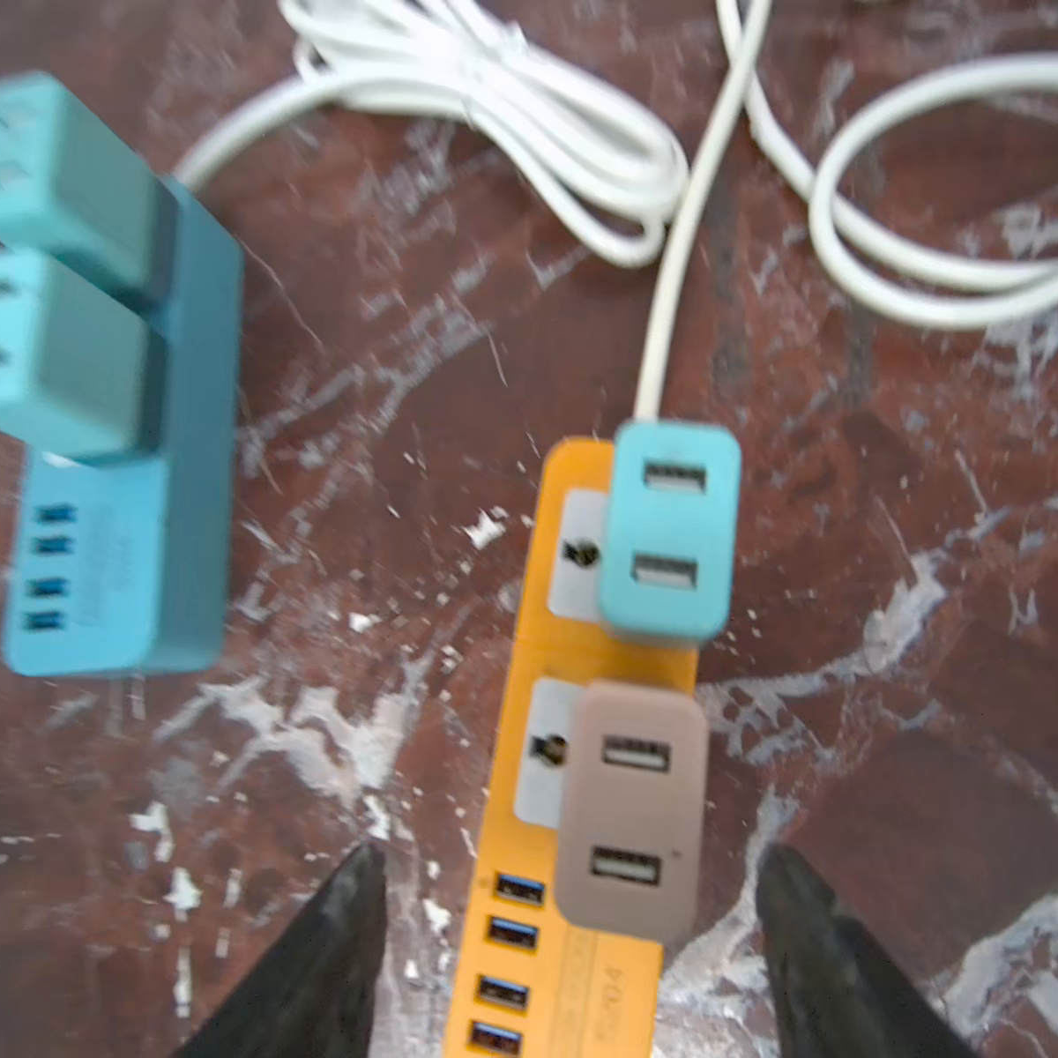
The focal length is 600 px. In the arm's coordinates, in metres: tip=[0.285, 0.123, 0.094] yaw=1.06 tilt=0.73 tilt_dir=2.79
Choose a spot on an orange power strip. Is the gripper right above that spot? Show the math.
Orange power strip: pixel (554, 994)
Where the gripper would land: (580, 850)
Gap right in the image ~ -0.012 m
Gap up in the image ~ -0.039 m
Image right, in the arm's axes = (cos(yaw), sin(yaw)) = (cos(1.06), sin(1.06)) = (0.489, 0.872)
Image up, in the arm's axes = (-sin(yaw), cos(yaw)) = (-0.872, 0.489)
Move = gap right * image right + gap up * image up = -0.012 * (0.489, 0.872) + (-0.039) * (-0.872, 0.489) = (0.028, -0.030) m
Goal = tip + move = (0.285, 0.123) + (0.028, -0.030) = (0.313, 0.093) m
Distance to move = sqrt(0.028**2 + (-0.030)**2) = 0.041 m
Lined up (within 0.02 m)? 0.041 >= 0.02, so no
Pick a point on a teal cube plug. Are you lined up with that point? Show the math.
Teal cube plug: pixel (42, 354)
Where the gripper would land: (580, 850)
Gap right in the image ~ -0.135 m
Gap up in the image ~ 0.102 m
Image right, in the arm's axes = (cos(yaw), sin(yaw)) = (cos(1.06), sin(1.06)) = (0.489, 0.872)
Image up, in the arm's axes = (-sin(yaw), cos(yaw)) = (-0.872, 0.489)
Move = gap right * image right + gap up * image up = -0.135 * (0.489, 0.872) + 0.102 * (-0.872, 0.489) = (-0.155, -0.068) m
Goal = tip + move = (0.285, 0.123) + (-0.155, -0.068) = (0.130, 0.055) m
Distance to move = sqrt((-0.155)**2 + (-0.068)**2) = 0.169 m
Lined up (within 0.02 m)? 0.169 >= 0.02, so no
